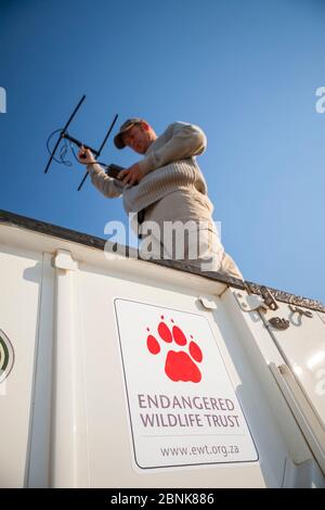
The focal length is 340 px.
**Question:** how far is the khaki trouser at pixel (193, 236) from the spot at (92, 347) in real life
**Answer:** 85 cm.

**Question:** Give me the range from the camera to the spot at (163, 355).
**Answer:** 98 cm.

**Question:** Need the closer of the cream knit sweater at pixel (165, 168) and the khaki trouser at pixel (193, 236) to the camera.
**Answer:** The khaki trouser.

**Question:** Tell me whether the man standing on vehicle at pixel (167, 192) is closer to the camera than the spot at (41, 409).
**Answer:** No.

